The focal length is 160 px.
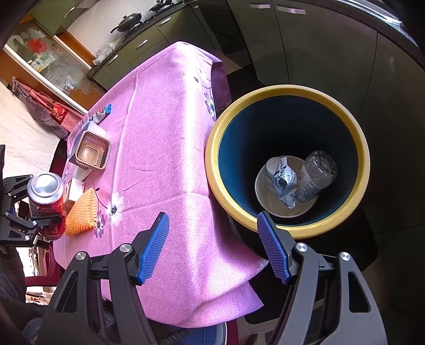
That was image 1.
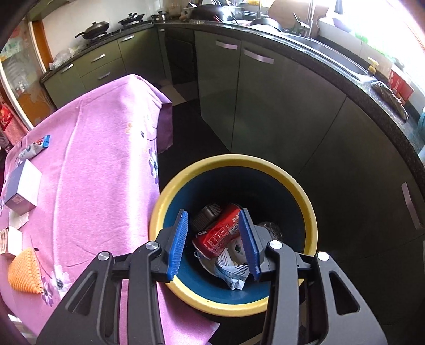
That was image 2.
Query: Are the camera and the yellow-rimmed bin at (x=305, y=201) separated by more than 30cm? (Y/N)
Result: N.
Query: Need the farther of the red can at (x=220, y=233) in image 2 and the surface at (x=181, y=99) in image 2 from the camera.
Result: The surface at (x=181, y=99) in image 2.
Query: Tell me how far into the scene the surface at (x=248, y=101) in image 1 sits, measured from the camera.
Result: 24.8cm.
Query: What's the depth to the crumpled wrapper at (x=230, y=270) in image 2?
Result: 24.9cm.
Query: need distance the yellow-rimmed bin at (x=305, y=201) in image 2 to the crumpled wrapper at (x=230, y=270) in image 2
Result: 16.8cm.
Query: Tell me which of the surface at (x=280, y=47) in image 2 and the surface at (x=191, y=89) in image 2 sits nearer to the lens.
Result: The surface at (x=280, y=47) in image 2.
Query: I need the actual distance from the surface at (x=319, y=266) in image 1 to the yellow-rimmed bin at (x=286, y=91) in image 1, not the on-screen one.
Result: 25.8cm.
